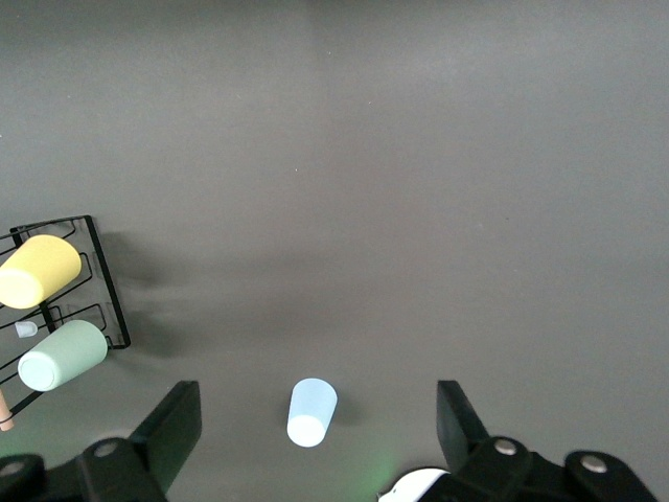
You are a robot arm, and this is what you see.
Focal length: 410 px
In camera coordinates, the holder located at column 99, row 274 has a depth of 0.65 metres.
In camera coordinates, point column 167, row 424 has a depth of 0.12 metres.
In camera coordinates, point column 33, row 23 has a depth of 0.54 metres.
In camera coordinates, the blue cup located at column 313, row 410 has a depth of 0.60 metres.
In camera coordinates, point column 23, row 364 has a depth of 0.52 metres.
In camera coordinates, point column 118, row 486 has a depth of 0.09 metres.
